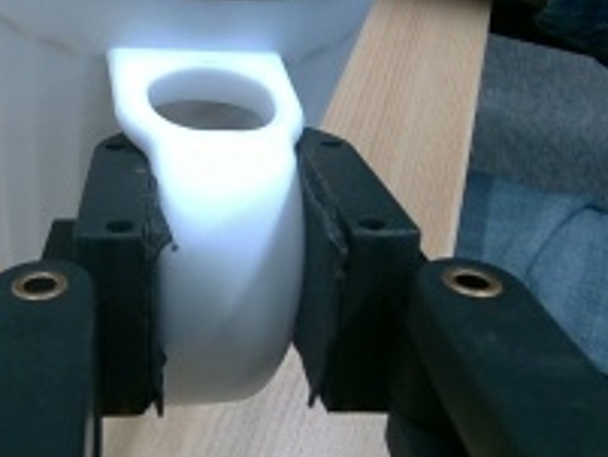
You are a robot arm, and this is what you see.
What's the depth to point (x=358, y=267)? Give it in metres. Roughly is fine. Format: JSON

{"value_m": 0.08}

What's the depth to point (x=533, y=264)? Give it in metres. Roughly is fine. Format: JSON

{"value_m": 0.31}

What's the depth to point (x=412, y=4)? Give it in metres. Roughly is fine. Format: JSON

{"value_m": 0.30}

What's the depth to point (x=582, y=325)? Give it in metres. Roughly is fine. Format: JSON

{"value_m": 0.30}

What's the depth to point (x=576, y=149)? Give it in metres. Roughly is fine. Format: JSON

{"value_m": 1.41}

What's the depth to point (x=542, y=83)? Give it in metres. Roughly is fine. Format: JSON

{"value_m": 1.52}

